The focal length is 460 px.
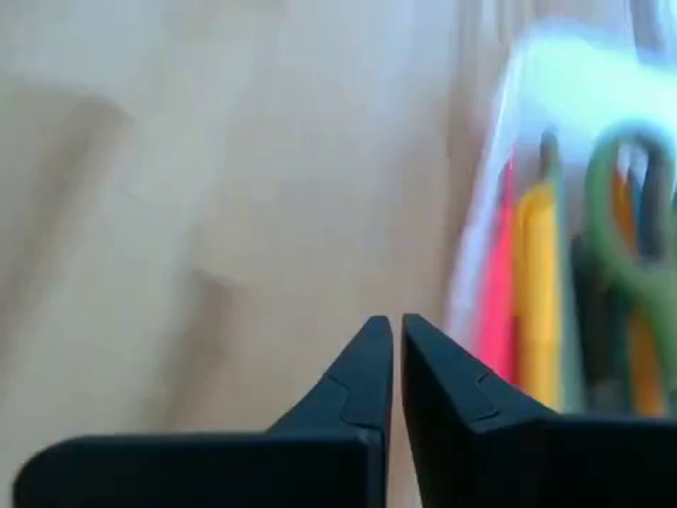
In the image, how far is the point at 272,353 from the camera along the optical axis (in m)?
0.139

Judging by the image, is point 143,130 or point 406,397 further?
point 143,130

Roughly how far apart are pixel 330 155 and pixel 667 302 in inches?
5.13

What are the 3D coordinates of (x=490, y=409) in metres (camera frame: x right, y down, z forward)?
(0.020, 0.021, 0.061)

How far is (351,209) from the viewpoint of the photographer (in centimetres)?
16.4

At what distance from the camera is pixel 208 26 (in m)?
0.184

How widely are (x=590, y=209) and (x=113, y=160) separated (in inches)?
6.86

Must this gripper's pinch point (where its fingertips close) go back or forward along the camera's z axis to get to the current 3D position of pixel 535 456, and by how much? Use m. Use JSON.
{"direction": "back", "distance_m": 0.069}

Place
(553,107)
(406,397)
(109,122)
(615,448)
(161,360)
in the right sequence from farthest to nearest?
(553,107) → (109,122) → (161,360) → (406,397) → (615,448)

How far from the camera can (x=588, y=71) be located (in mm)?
217

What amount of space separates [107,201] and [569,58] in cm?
21.2

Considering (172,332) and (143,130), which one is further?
(143,130)

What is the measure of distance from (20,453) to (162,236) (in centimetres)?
6.9

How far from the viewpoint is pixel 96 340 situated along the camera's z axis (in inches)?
5.18

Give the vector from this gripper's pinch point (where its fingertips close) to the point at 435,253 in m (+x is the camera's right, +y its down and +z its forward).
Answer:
(0.022, -0.019, 0.055)

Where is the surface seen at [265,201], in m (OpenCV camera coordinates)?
(-0.025, -0.018, 0.159)

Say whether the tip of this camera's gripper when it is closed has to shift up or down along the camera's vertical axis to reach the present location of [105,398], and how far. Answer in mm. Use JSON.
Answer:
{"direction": "down", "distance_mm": 21}

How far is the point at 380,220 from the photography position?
164 millimetres

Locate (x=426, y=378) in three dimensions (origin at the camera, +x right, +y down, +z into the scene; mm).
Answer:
(14, 20, 74)

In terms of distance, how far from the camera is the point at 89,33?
172 mm

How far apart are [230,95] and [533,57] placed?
0.143 meters

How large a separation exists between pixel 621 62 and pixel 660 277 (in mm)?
125

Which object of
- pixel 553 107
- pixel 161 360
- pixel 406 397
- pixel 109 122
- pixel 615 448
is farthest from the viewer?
pixel 553 107

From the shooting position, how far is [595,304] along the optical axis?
0.159m

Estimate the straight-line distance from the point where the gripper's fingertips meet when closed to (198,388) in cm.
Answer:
6.1

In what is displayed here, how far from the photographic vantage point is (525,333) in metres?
0.149
